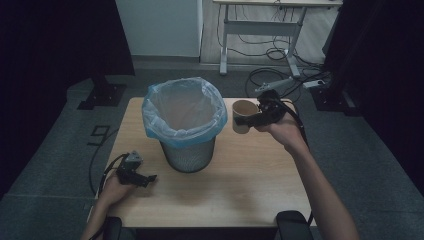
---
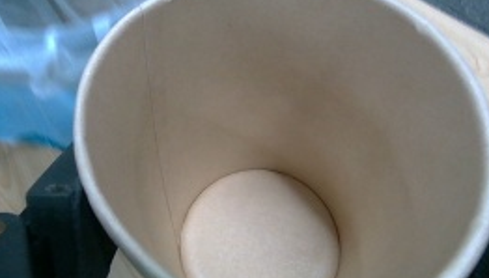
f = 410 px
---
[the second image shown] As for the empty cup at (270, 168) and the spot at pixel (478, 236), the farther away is the empty cup at (270, 168).
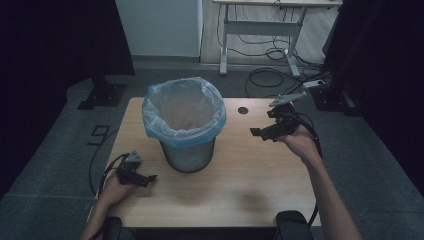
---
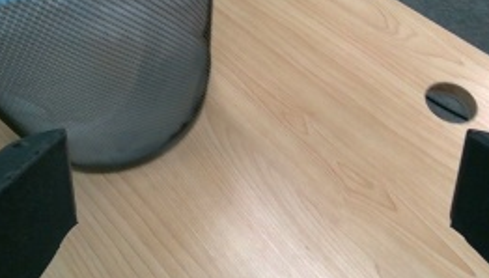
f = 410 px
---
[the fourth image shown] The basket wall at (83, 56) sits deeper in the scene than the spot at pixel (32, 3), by 4.2 centimetres.
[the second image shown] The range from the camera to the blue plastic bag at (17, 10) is 28.1 centimetres.
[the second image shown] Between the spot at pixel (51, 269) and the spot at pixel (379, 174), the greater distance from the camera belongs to the spot at pixel (379, 174).
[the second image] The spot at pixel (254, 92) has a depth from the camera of 12.7 centimetres.
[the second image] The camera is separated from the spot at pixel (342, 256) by 14.2 centimetres.
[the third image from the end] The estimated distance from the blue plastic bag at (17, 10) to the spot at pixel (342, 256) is 27.7 centimetres.
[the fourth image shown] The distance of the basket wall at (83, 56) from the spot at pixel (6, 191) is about 19.5 centimetres.
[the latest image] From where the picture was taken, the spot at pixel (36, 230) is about 7.5 centimetres away.
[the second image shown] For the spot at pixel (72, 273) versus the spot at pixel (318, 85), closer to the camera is the spot at pixel (72, 273).
